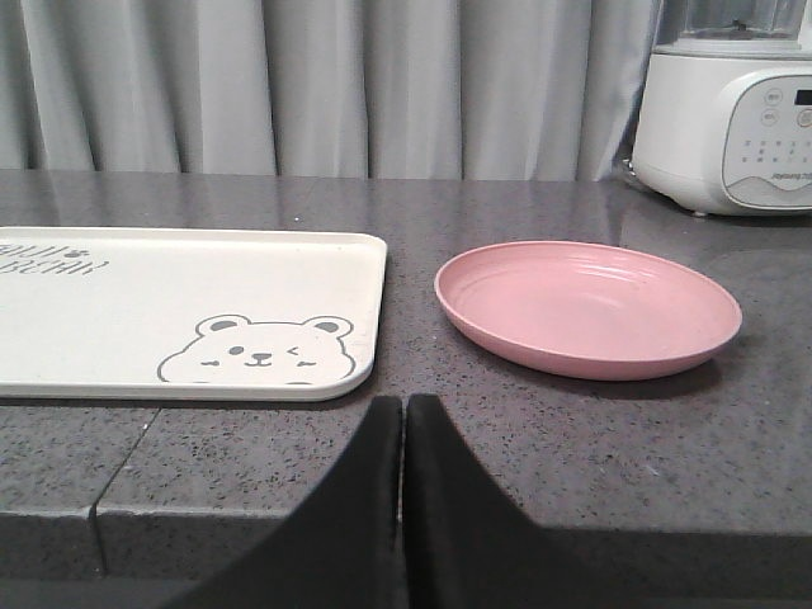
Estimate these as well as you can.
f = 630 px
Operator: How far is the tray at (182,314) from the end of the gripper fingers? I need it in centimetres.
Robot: 36
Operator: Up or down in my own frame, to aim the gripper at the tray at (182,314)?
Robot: down
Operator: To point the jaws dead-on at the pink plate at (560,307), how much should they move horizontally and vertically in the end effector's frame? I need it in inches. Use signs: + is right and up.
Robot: (+5, -4)
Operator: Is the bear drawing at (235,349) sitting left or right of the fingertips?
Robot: left
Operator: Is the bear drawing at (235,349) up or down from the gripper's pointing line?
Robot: down
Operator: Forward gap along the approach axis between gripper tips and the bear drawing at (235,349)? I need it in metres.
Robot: 0.25
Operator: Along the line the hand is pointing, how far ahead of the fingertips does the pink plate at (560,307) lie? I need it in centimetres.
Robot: 31
